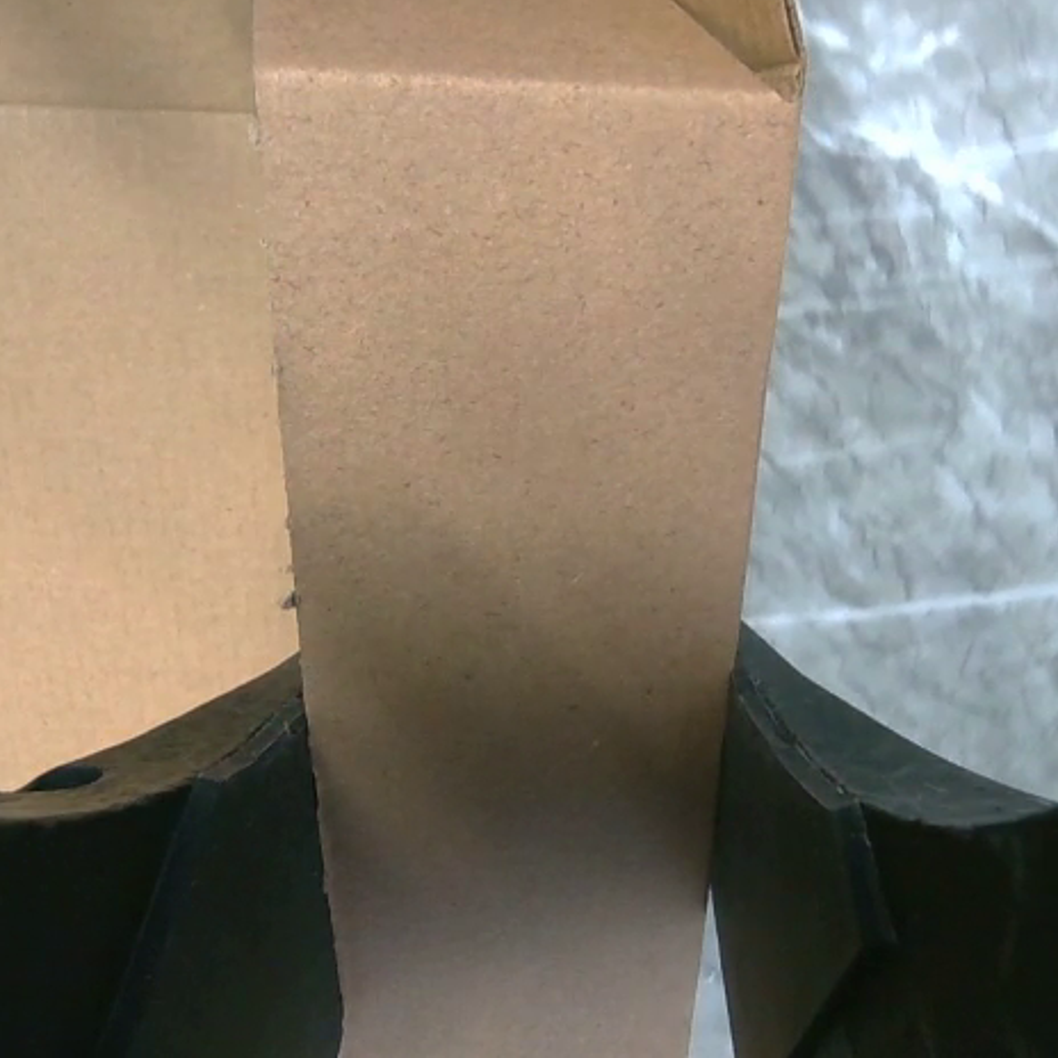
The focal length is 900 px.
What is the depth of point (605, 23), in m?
0.090
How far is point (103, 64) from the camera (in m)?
0.163
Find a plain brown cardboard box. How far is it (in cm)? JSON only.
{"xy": [527, 169], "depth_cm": 7.9}
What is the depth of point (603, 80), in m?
0.079
